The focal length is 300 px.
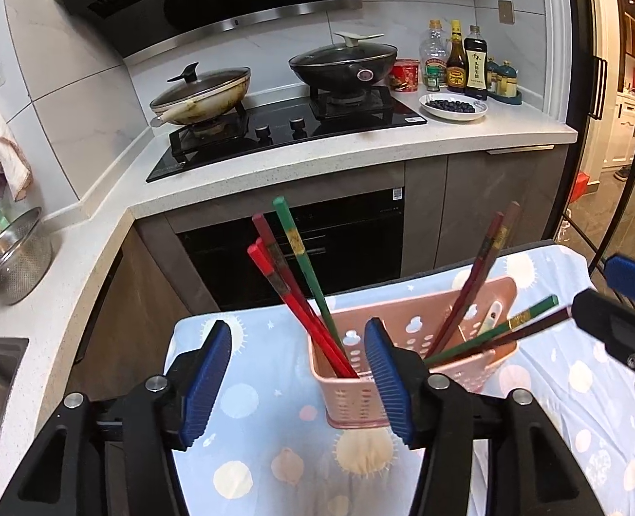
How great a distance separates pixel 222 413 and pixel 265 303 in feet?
2.11

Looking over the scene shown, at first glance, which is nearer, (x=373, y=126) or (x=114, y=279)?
(x=114, y=279)

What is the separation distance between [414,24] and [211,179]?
99.9 cm

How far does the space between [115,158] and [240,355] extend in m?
0.81

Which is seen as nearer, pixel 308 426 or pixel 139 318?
pixel 308 426

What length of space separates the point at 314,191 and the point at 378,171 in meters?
0.16

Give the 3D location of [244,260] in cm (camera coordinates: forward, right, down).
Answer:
(80.8, -20.1, 0.9)

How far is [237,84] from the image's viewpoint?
70.1 centimetres

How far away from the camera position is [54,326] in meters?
0.36

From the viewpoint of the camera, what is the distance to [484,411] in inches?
2.67

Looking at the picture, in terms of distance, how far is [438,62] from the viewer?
88.4 cm

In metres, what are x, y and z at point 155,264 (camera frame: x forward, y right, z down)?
(0.742, -0.445, 0.021)

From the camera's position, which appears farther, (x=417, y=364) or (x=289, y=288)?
(x=289, y=288)

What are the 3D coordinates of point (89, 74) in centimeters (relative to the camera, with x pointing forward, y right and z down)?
(58.9, -69.3, -56.1)

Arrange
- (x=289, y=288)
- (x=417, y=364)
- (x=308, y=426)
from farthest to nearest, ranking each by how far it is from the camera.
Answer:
(x=308, y=426)
(x=289, y=288)
(x=417, y=364)

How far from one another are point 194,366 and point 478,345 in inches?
7.32

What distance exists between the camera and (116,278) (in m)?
0.55

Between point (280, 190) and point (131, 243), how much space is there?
389 millimetres

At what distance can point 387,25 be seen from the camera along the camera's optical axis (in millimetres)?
870

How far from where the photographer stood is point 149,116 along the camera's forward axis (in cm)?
98.0

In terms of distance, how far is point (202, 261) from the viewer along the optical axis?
79.2 centimetres

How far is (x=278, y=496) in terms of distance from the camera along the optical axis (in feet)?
0.78

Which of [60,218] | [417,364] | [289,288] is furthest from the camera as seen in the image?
[60,218]
